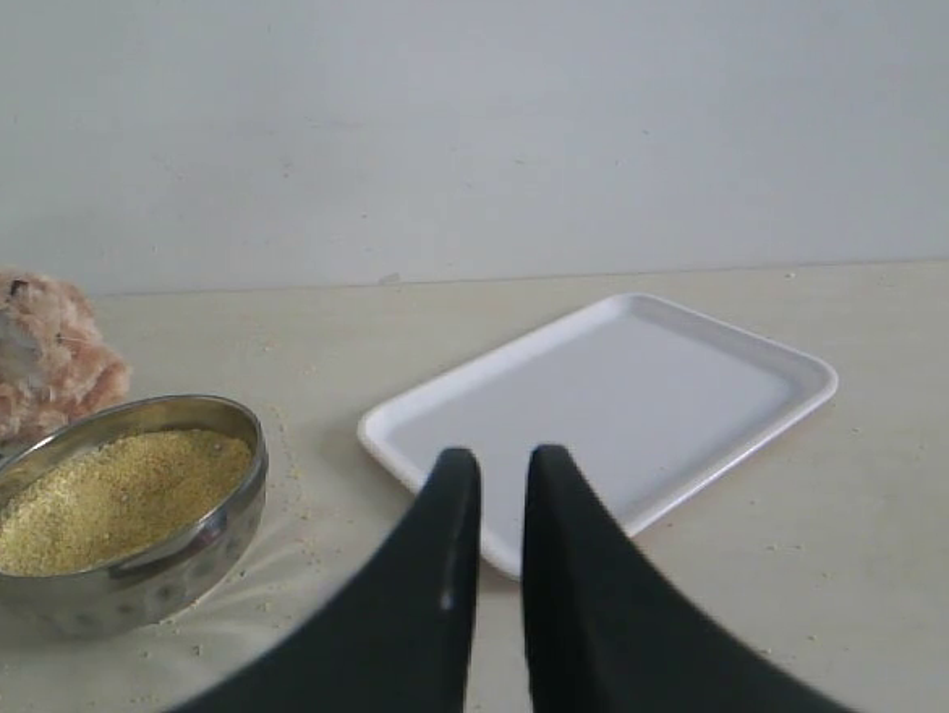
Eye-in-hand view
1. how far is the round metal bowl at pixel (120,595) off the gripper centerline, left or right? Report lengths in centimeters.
16.3 to the left
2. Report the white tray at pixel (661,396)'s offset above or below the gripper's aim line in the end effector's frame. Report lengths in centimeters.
17.2 down
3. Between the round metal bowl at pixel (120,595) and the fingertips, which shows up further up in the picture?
the fingertips
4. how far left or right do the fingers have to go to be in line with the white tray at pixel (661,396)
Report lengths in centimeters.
10.3 to the right
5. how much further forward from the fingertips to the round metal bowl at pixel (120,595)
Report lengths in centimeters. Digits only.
17.8
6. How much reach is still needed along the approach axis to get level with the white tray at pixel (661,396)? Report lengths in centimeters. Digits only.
35.7
